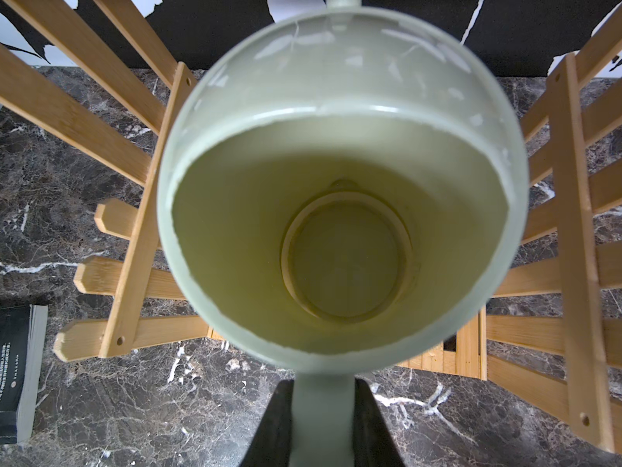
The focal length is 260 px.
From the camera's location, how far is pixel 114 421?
0.305m

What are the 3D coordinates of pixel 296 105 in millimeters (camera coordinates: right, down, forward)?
(-3, -28, 63)

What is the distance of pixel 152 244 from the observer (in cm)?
19.8

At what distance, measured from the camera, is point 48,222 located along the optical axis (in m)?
0.391

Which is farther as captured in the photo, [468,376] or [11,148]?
[11,148]

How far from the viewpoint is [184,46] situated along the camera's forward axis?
0.392m

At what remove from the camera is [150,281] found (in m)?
0.203

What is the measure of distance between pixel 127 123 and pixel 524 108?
1.801ft

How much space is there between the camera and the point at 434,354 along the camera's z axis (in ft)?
0.813

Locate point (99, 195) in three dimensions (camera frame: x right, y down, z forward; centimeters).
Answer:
(-30.4, -5.1, 38.8)

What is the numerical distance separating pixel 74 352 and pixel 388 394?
26.1cm

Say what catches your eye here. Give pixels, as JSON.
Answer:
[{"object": "can", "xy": [336, 242]}]

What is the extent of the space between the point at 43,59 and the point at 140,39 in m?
0.469

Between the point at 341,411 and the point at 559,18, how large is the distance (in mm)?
414

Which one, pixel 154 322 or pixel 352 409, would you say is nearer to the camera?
pixel 352 409

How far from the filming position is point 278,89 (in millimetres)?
67

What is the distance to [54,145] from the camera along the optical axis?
0.425 meters

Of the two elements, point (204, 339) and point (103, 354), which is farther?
point (204, 339)
